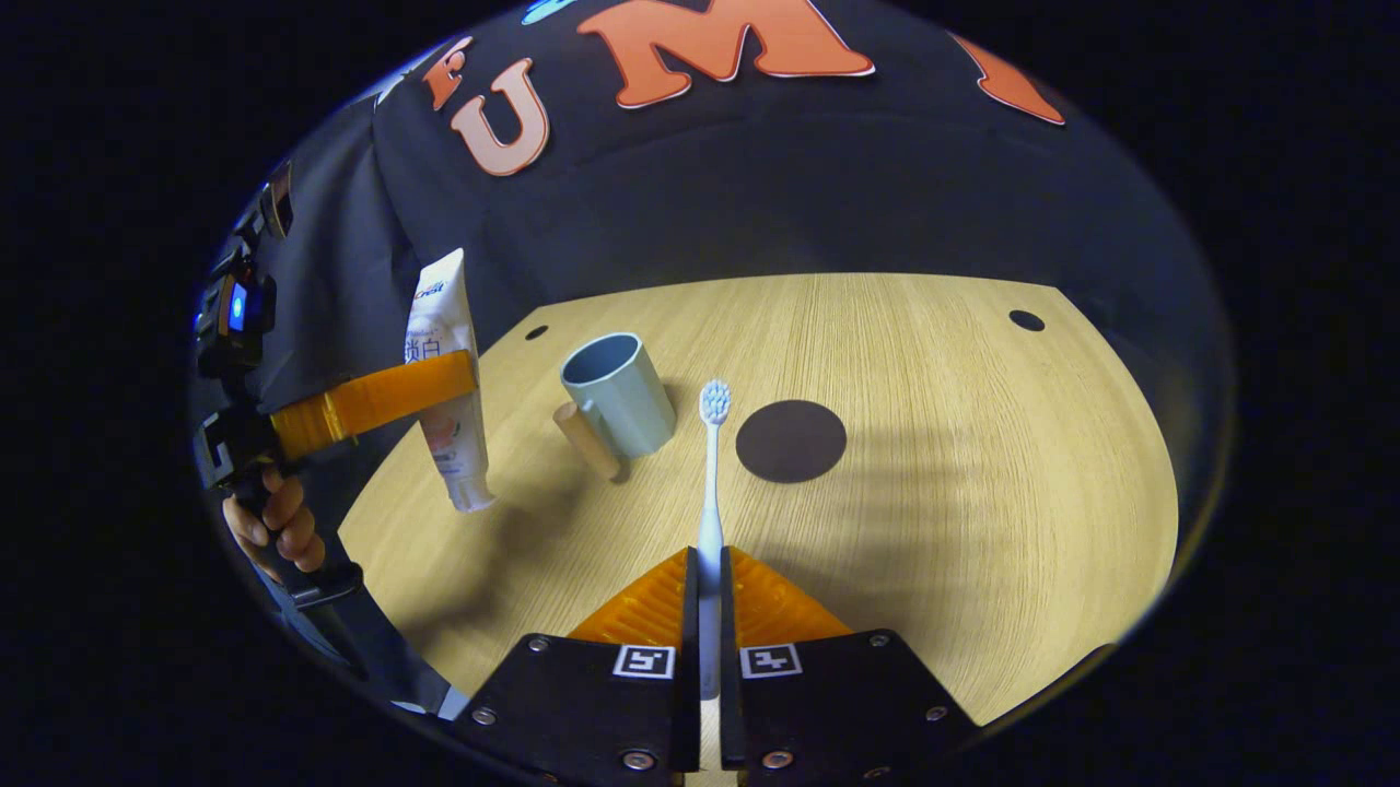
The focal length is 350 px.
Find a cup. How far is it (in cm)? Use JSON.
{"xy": [618, 394], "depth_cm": 25.3}
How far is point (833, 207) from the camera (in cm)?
39.4
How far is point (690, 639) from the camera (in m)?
0.077
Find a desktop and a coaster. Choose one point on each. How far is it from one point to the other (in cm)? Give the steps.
Desktop: pixel (984, 459), depth: about 20.1 cm
Coaster: pixel (791, 441), depth: about 27.1 cm
Difference across the image: about 14.6 cm
Depth difference = 27.1 - 20.1 = 7.0 cm
Total distance = sqrt(difference across the image^2 + depth difference^2) = sqrt(14.6^2 + 7.0^2) = 16.2 cm
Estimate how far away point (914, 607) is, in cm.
14.2
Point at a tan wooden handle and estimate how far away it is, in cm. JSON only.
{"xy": [585, 439], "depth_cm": 22.6}
